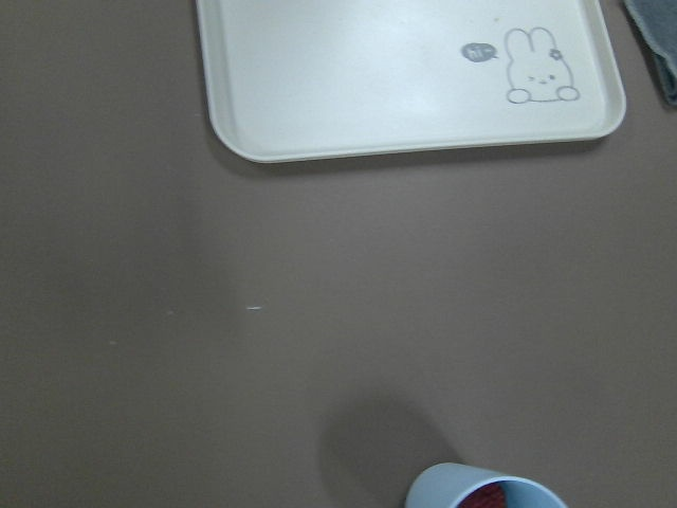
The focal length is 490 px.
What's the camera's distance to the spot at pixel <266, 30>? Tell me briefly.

Looks like 35.6 cm.

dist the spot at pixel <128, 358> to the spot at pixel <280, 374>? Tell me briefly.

About 9.3 cm.

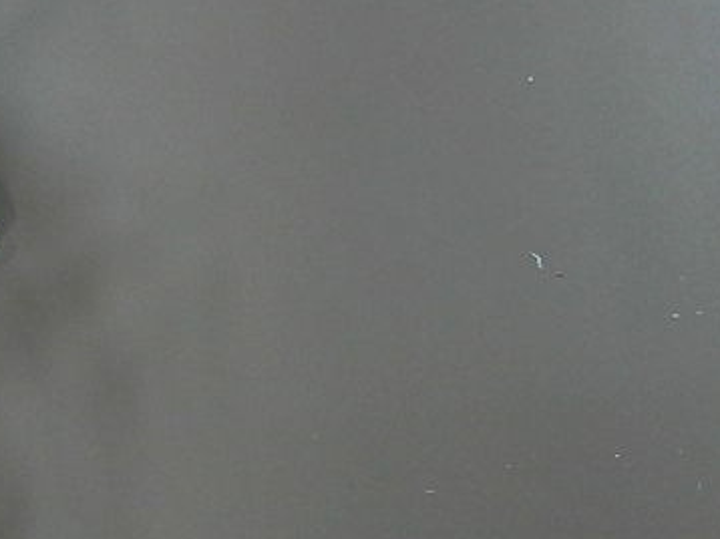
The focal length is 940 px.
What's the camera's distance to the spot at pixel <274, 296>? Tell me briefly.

Looks like 38.4 cm.

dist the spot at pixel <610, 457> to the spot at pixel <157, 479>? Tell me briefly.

About 17.4 cm.

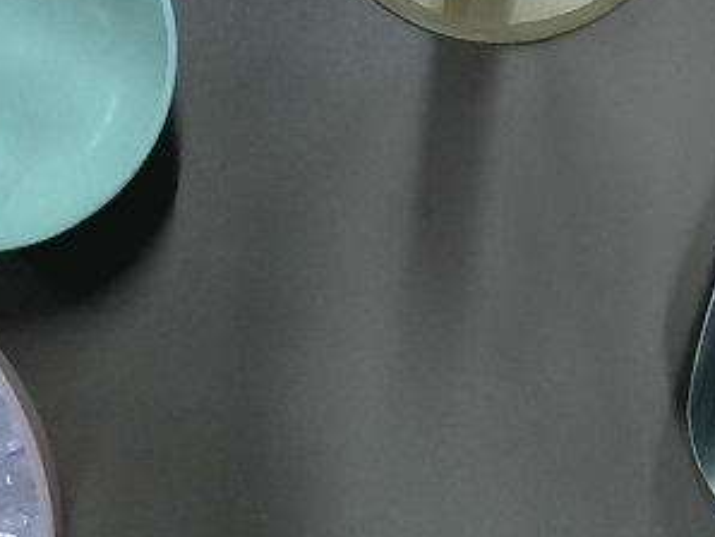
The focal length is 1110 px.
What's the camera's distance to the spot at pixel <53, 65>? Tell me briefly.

Looks like 41.6 cm.

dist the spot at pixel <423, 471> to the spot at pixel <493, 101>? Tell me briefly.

About 14.2 cm.

